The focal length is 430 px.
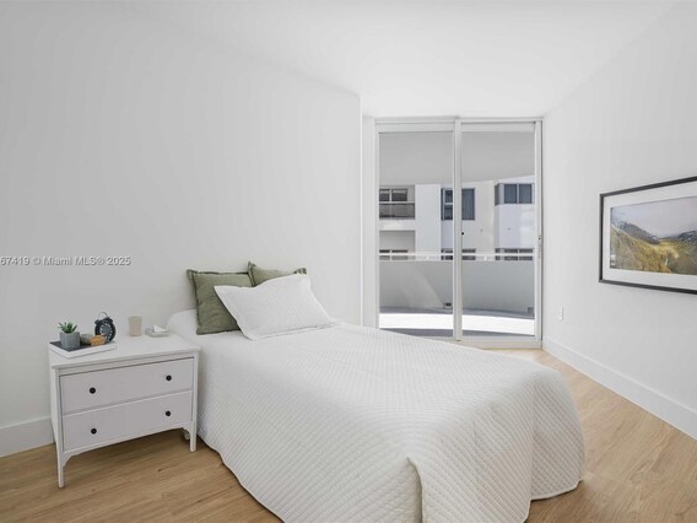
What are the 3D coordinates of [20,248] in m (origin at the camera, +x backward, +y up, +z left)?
(-2.38, 0.07, 1.75)

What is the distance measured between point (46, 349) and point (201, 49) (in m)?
2.15

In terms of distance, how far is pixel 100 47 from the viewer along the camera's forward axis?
2.62m

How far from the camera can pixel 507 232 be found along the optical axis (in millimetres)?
4759

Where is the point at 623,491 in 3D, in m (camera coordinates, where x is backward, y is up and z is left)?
(-1.87, -1.02, -1.22)

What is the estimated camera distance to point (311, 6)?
2672 millimetres

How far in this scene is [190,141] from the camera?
2999mm

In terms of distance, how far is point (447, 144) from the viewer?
15.7 feet

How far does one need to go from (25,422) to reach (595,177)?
13.9 ft

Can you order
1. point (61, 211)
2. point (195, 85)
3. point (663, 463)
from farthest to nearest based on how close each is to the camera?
1. point (195, 85)
2. point (61, 211)
3. point (663, 463)

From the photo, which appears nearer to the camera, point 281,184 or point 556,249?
point 281,184

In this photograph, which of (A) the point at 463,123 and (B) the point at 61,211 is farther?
(A) the point at 463,123

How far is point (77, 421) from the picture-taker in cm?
200

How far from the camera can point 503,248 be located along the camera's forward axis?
4750 millimetres

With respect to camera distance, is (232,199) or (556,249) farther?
(556,249)

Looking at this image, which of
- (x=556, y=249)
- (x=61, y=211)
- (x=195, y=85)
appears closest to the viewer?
(x=61, y=211)

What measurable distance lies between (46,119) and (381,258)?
10.6ft

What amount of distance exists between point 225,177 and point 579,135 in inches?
120

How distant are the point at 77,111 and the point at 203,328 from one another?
144cm

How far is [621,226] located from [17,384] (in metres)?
3.97

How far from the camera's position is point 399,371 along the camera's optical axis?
187 centimetres

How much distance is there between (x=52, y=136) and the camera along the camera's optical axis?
2.47 m

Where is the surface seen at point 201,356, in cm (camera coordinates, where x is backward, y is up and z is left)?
(-247, -54, 83)
